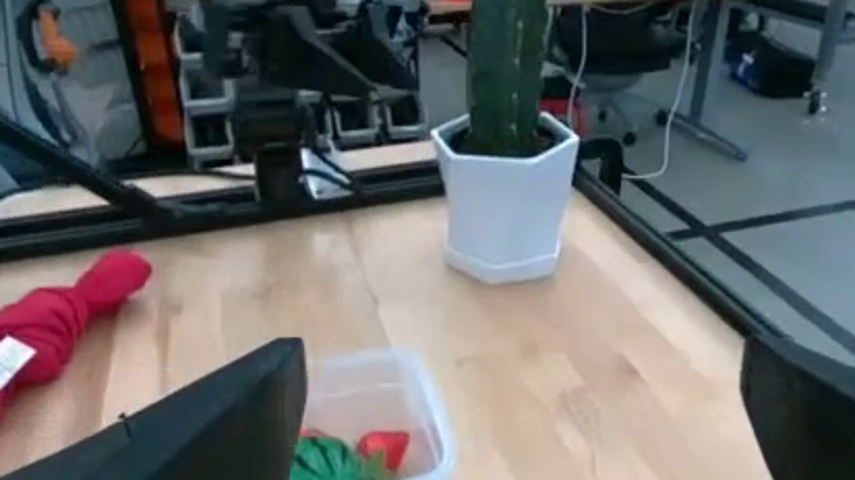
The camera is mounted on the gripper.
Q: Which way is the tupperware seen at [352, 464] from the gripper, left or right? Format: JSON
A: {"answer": "left"}
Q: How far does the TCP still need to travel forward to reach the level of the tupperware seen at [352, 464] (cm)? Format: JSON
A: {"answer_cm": 24.6}
